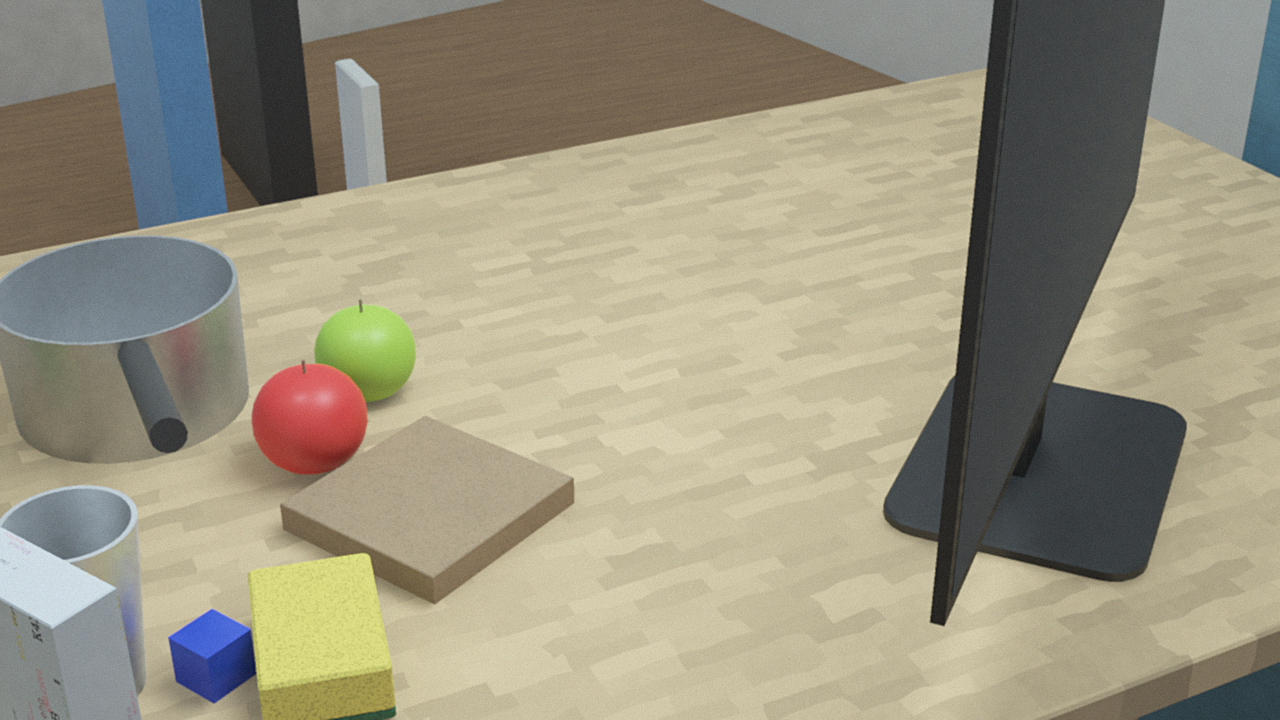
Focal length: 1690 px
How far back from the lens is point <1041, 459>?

115 cm

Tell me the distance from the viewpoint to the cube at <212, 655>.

93 cm

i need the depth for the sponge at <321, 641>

94 cm

